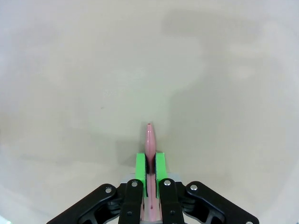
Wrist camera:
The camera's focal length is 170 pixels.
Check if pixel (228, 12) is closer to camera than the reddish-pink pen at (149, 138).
Yes.
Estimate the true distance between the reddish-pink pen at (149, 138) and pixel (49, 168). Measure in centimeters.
14 cm or so.
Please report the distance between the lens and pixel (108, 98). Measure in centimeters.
Approximately 15 cm.
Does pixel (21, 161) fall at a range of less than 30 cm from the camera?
Yes.
